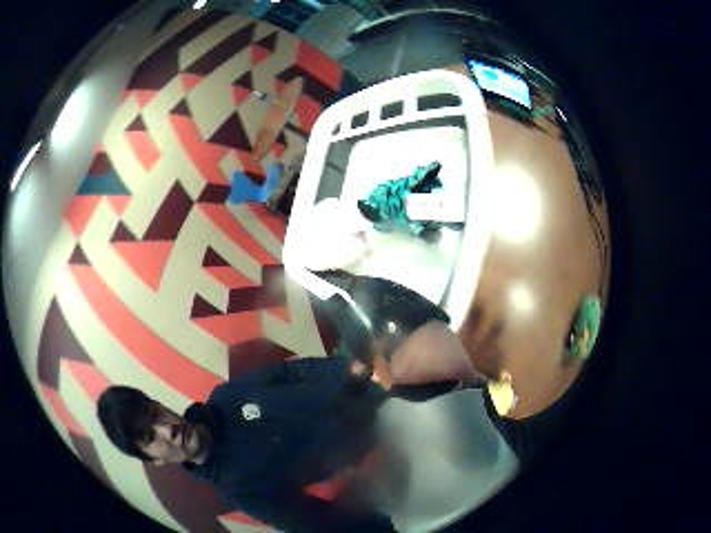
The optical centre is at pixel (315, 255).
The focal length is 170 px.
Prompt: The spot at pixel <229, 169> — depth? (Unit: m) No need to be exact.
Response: 2.0 m

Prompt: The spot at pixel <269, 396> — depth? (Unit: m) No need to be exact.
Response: 0.4 m

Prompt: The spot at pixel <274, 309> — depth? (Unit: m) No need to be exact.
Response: 1.5 m

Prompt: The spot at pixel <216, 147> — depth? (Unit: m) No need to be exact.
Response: 1.8 m

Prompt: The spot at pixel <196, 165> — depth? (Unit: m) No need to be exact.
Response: 1.7 m

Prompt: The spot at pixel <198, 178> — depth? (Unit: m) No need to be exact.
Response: 1.8 m

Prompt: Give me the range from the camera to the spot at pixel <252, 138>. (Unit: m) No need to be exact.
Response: 2.0 m

